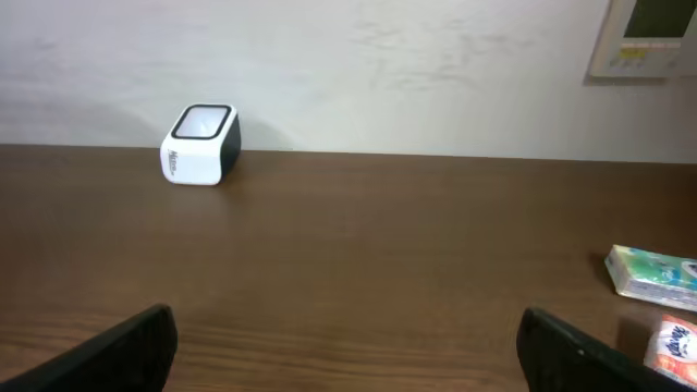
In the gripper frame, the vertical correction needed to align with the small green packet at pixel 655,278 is 12.8 centimeters down.
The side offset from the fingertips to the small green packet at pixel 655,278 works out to 27.7 centimeters to the right.
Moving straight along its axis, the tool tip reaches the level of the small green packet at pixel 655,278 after 18.5 centimeters.
